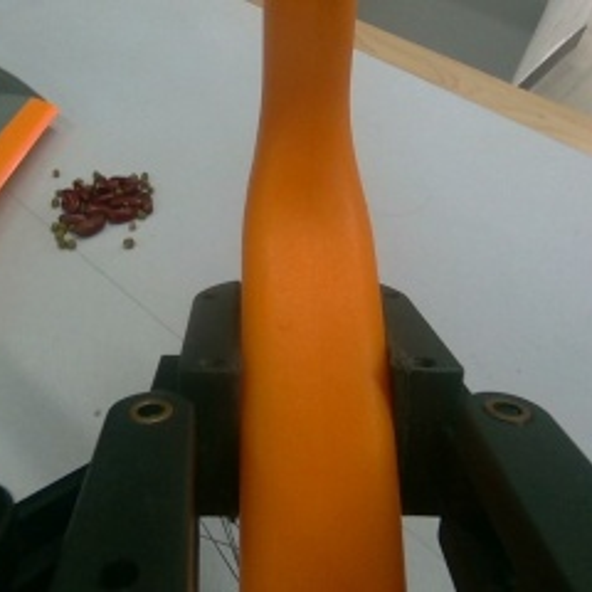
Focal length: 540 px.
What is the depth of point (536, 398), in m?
0.23
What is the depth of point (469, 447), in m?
0.07
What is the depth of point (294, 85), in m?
0.10
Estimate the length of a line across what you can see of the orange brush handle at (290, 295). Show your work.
Real span ≈ 2.2 cm
Edge pixels: (243, 297), (379, 294)
Span in pixels = √((379 - 243)² + (297 - 294)²) = 136 px
